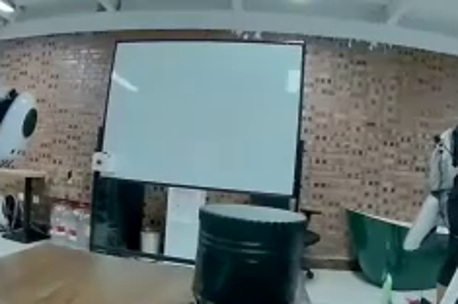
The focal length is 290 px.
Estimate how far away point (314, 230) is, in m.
2.967
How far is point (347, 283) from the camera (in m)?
2.554
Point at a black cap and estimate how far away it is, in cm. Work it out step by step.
Position in the image: (248, 266)
Opposite edges: (196, 254), (301, 261)
Span in pixels = √((301 − 196)² + (261 − 254)²) = 105 px
Actual span ≈ 3.2 cm
Distance from the camera = focal length × actual span ÷ span in pixels = 290 × 3.2 ÷ 105 = 8.8 cm
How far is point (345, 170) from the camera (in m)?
2.970
